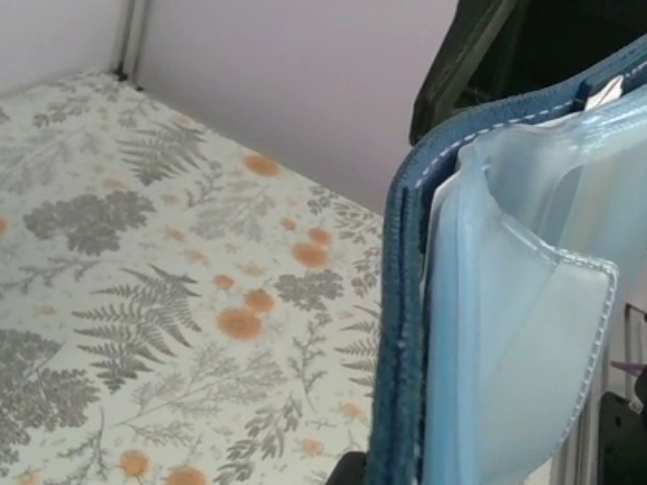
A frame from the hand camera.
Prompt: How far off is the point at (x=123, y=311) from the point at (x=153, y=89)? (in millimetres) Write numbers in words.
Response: Four hundred eighty-three millimetres.

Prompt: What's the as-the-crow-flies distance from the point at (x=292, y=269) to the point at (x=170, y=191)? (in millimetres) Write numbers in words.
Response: One hundred sixty-four millimetres.

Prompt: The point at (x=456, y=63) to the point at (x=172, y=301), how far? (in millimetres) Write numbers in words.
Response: Five hundred millimetres.

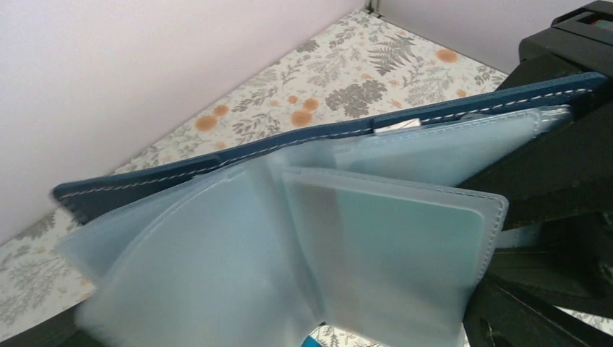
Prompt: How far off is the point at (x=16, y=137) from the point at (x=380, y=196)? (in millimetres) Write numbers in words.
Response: Five hundred twenty millimetres.

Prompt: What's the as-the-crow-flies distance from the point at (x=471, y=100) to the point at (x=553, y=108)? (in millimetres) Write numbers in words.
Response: Nineteen millimetres.

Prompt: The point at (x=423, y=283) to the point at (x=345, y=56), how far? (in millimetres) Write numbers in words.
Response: Six hundred sixty-eight millimetres.

